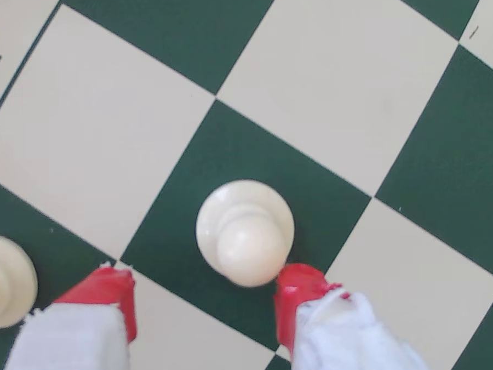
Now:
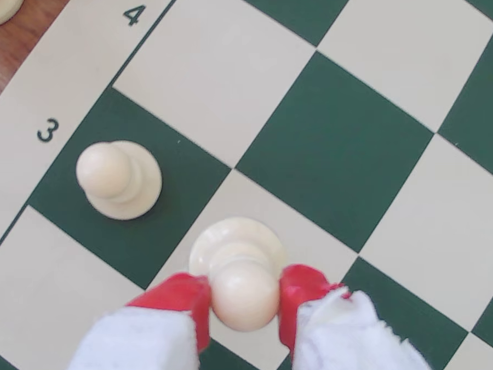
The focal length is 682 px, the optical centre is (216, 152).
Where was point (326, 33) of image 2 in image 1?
[228, 74]
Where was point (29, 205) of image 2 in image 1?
out of view
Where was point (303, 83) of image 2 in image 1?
[201, 143]
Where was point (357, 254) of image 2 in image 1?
[274, 352]
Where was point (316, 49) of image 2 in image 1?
[216, 97]
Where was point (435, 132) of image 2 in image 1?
[372, 196]
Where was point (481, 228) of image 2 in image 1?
[433, 304]
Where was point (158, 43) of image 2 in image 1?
[19, 104]
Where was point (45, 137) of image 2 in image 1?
out of view
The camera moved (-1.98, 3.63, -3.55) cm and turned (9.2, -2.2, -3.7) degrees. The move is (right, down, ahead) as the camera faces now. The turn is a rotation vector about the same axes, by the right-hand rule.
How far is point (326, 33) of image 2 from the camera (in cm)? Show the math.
Match in image 1: (228, 74)
Lens distortion: small
With the camera's turn undone = (228, 74) rotated by (-9.2, 2.2, 3.7) degrees = (256, 186)
Parallax in y = 186 - 33 = 153 px
Pixels from centre = 186 - 152 = 34 px
Depth = (focal length * move down - pixels from centre * move ahead) / parallax = (682 * 3.63 - 34 * (-3.55)) / 153 = (2475.66 - (-120.7)) / 153 = 2596.36 / 153 = 17.0 cm
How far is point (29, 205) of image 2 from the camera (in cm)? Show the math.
Match in image 1: out of view, so can't triangulate
Estimated depth ~ 16.2 cm
